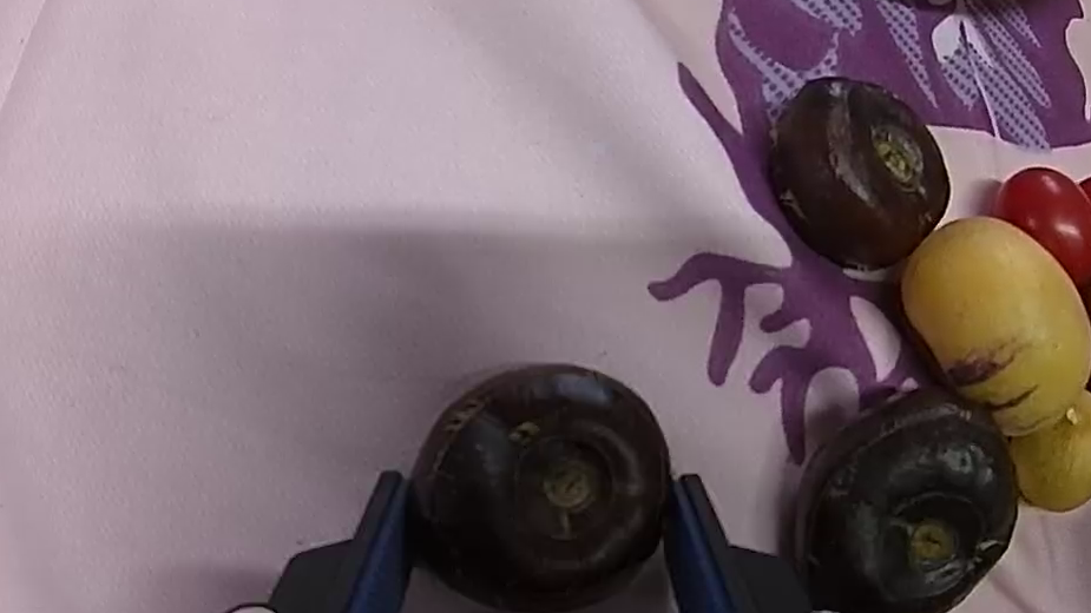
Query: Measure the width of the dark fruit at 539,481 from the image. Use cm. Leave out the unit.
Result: 4.0
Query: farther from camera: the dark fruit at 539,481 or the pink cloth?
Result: pink cloth
